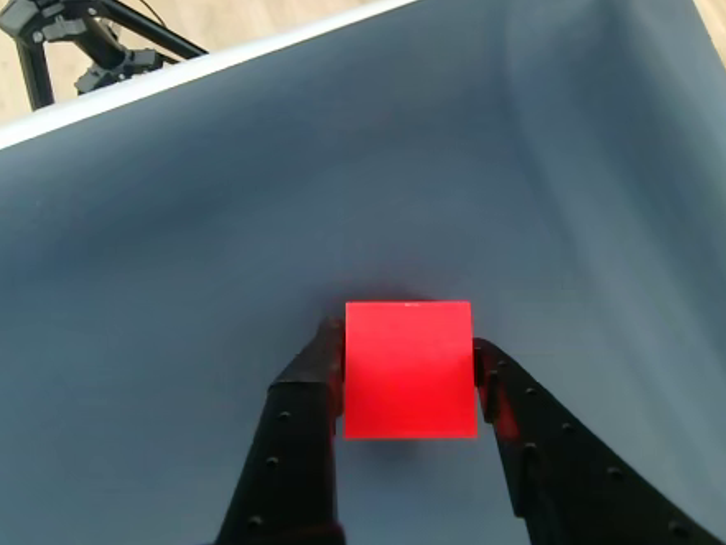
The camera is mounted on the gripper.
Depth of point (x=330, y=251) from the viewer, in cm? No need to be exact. 18 centimeters from the camera.
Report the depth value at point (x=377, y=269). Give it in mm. Maybe 183 millimeters.
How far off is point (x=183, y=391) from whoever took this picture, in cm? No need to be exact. About 18 centimeters.
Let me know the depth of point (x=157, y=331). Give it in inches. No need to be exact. Roughly 7 inches.
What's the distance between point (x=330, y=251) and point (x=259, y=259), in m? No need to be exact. About 0.03 meters apart.
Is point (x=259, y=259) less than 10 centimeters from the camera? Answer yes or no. no
